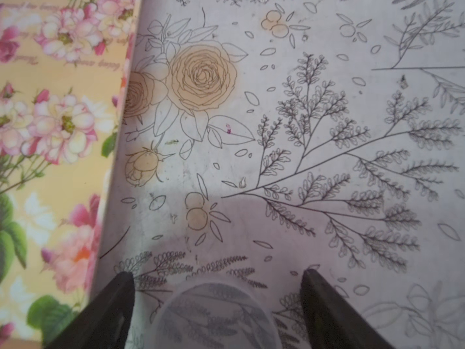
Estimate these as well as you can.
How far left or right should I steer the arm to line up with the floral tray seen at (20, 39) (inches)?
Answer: left: 5 inches
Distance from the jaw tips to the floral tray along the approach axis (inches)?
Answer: approx. 3 inches
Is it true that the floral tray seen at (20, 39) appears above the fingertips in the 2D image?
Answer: yes
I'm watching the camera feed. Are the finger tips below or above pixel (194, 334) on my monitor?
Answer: above
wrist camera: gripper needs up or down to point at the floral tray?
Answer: up
